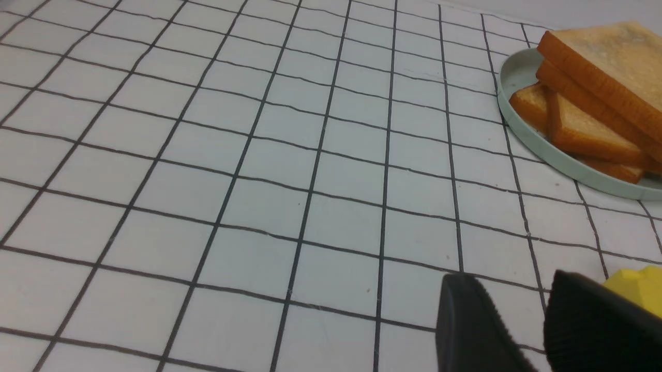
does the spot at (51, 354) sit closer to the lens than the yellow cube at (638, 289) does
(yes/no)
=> Yes.
